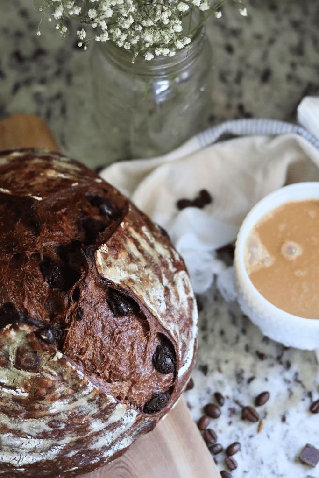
(1) If you stretched a string from point (188, 182) straight to the glass mason jar @ (150, 98), how long would it be (millimetres)?
Solution: Roughly 83 mm.
(2) If you stretched a string from point (2, 201) straight to point (83, 93), how long would it be (millimetres)?
Solution: Roughly 212 mm.
(3) Check whether the distance from the camera to the glass mason jar @ (150, 98) exceeds 300 mm.
Solution: Yes.
(4) Who is nearer to the camera, point (188, 182) or point (124, 239)?
Solution: Point (124, 239).
(5) What is the distance between the camera and point (2, 201) (millimetres)?
Solution: Roughly 584 mm.
(6) what depth is point (83, 93) at
Answer in millimetres.
Solution: Roughly 764 mm.
